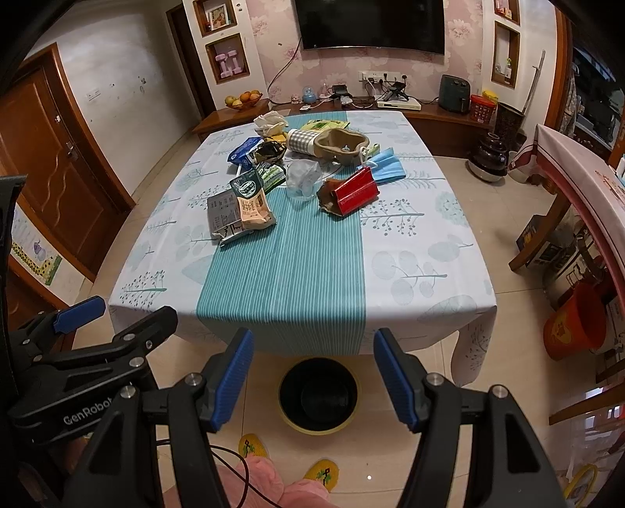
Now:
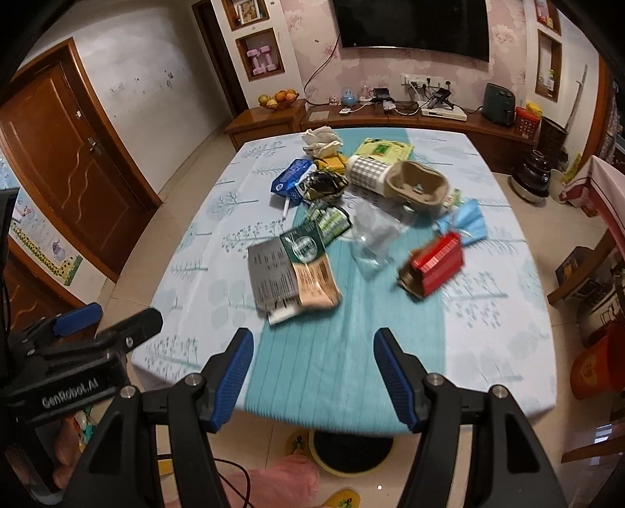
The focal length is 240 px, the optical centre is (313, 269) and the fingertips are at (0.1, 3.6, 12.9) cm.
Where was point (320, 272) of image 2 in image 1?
[258, 202]
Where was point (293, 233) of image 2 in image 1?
[239, 179]
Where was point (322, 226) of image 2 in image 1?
[263, 177]
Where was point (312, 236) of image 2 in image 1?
[253, 179]
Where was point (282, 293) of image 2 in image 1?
[230, 222]
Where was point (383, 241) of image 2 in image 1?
[309, 181]
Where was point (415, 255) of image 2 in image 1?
[331, 184]
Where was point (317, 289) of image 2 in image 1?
[255, 213]
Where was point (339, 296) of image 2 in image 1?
[272, 216]
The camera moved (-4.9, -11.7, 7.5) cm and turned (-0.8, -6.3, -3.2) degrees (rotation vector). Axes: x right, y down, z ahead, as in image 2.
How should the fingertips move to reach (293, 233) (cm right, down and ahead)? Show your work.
Same point in image 1: (239, 179)
Lens distortion: too large to triangulate
Depth by eye ≈ 30.9 cm
Right of the camera ≈ -2.6 cm
Down from the camera ≈ -4.8 cm
Offset = (right, down, depth) - fingertips = (-2.6, -4.8, 30.9) - (0.1, 3.6, 12.9) = (-2.7, -8.4, 18.0) cm
Between the fingers? no
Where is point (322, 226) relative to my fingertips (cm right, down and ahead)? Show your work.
Same point in image 1: (263, 177)
Lens distortion: too large to triangulate
Depth by eye ≈ 34.4 cm
Right of the camera = (x - centre x) * depth / focal length = (322 - 313) * 34.4 / 240 = 1.3 cm
Down from the camera = (y - centre y) * depth / focal length = (226 - 269) * 34.4 / 240 = -6.2 cm
Offset = (right, down, depth) - fingertips = (1.3, -6.2, 34.4) - (0.1, 3.6, 12.9) = (1.2, -9.8, 21.5) cm
Between the fingers? no
